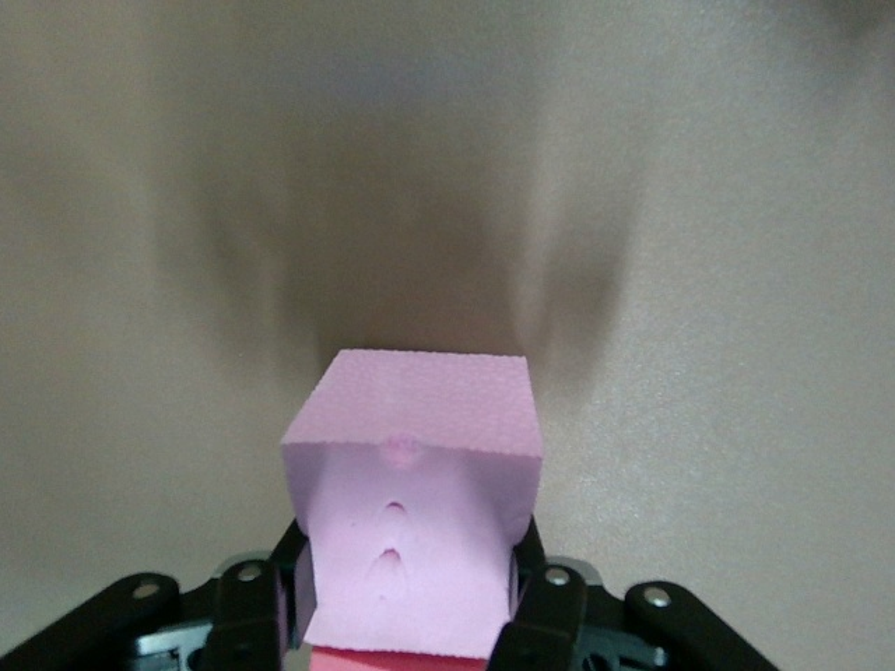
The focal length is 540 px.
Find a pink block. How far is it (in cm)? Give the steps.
Pixel: (411, 448)
Endpoints: (293, 498), (532, 509)
Span in the image = √((532 - 293)² + (509 - 498)²) = 239 px
True span ≈ 5.5 cm
Depth = focal length × true span / span in the image = 540 × 5.5 / 239 = 12.4 cm
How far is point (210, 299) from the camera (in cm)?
18.2
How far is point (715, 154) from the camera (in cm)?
14.7
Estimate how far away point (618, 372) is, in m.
0.17
